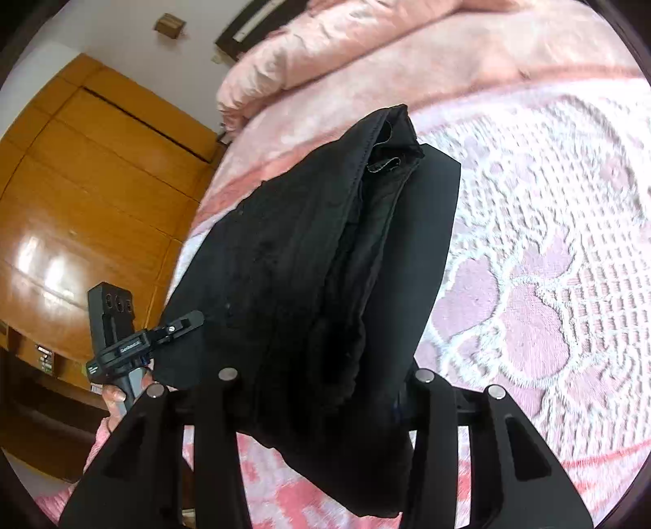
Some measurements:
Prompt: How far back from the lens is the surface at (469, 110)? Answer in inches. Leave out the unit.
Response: 8.2

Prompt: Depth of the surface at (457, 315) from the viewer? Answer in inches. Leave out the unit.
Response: 6.3

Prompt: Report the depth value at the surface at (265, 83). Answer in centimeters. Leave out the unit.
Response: 73.9

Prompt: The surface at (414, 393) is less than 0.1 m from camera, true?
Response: yep

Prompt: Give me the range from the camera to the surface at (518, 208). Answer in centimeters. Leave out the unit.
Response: 14.9

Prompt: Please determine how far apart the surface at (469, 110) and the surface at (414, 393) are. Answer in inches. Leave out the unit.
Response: 11.4

